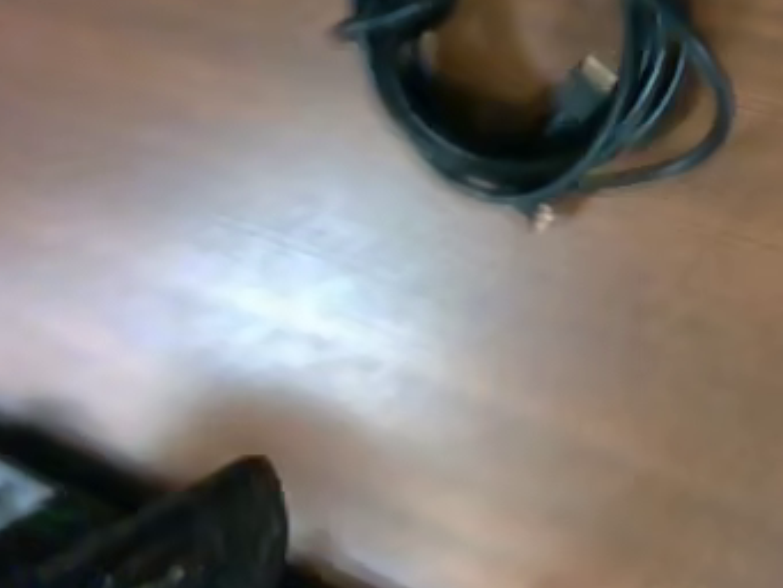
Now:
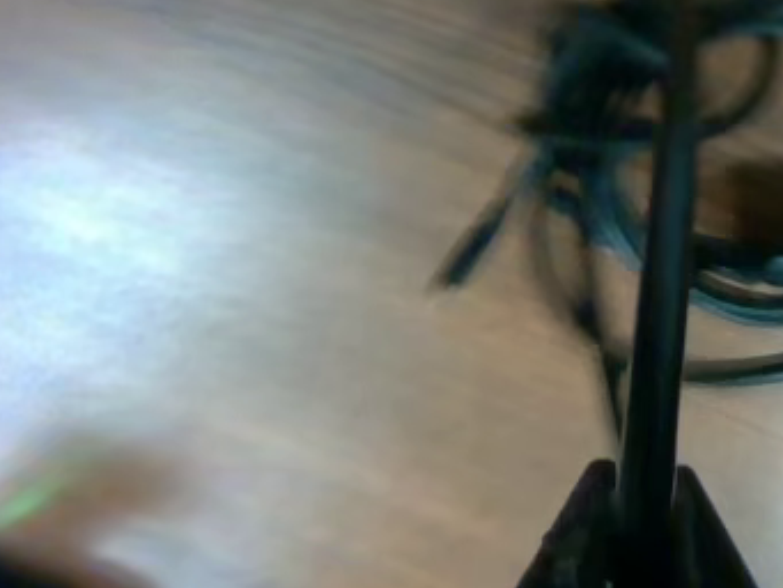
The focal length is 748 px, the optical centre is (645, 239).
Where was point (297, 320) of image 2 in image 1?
[356, 207]
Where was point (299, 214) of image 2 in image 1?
[348, 100]
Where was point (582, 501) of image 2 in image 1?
on the gripper
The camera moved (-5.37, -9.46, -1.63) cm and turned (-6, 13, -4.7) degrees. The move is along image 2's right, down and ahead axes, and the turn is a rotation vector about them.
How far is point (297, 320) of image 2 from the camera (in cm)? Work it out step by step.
In image 1: (356, 207)
Lens distortion: small
Without the rotation = (356, 207) rotated by (6, -13, 4.7) degrees = (141, 84)
Parallax in y = 84 − 320 = -236 px
Pixels from centre = 84 − 239 = -155 px
Depth = (focal length × move down − pixels from centre × move ahead) ÷ parallax = (748 × (-9.46) − (-155) × (-1.63)) ÷ (-236) = (-7076.08 − 252.65) ÷ (-236) = -7328.73 ÷ (-236) = 31.1 cm
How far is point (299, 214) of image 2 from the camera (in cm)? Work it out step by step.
In image 1: (348, 100)
Lens distortion: small
Without the rotation = (348, 100) rotated by (6, -13, 4.7) degrees = (134, -43)
Parallax in y = -43 − 214 = -257 px
Pixels from centre = -43 − 239 = -282 px
Depth = (focal length × move down − pixels from centre × move ahead) ÷ parallax = (748 × (-9.46) − (-282) × (-1.63)) ÷ (-257) = (-7076.08 − 459.66) ÷ (-257) = -7535.74 ÷ (-257) = 29.3 cm
